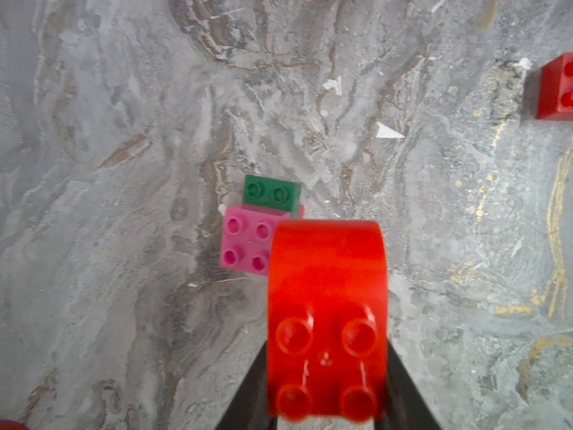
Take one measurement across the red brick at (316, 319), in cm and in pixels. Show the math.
Physical span ≈ 3.1 cm
Endpoints: (267, 319), (387, 321)
Span in the image = √((387 − 267)² + (321 − 319)²) = 120 px
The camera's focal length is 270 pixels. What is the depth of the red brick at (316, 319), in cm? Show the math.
Distance = focal length × physical span / span in the image = 270 × 3.1 / 120 = 7.0 cm
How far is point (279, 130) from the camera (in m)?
0.20
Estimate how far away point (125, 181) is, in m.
0.21
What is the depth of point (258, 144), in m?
0.20
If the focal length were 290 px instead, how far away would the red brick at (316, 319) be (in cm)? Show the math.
Distance = focal length × physical span / span in the image = 290 × 3.1 / 120 = 7.5 cm
